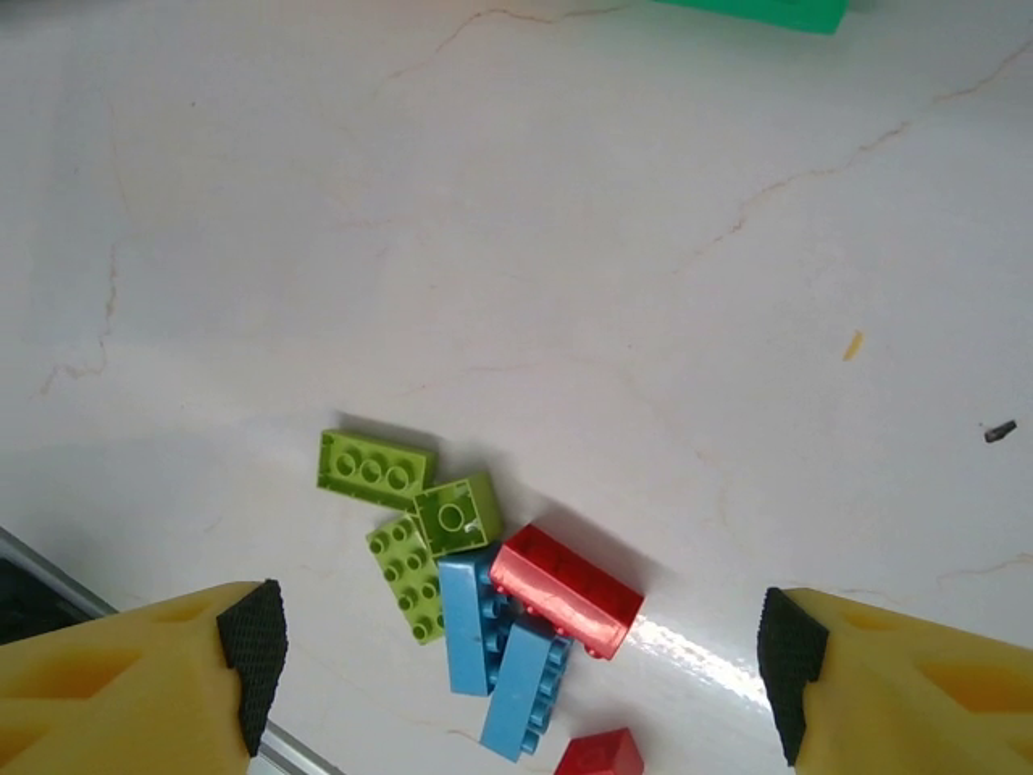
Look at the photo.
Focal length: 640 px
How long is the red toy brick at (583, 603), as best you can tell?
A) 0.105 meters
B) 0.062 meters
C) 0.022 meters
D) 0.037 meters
B
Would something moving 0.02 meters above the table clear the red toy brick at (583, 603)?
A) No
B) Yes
A
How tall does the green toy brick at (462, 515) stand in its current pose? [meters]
0.022 meters.
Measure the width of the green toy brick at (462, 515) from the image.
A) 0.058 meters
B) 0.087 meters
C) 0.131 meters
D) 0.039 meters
D
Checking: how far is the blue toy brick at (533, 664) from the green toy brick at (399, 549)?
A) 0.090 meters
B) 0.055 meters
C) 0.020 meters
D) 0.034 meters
A
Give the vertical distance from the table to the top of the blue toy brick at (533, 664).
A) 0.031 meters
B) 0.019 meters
A
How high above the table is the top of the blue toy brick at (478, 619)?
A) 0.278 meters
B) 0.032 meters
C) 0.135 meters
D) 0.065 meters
B
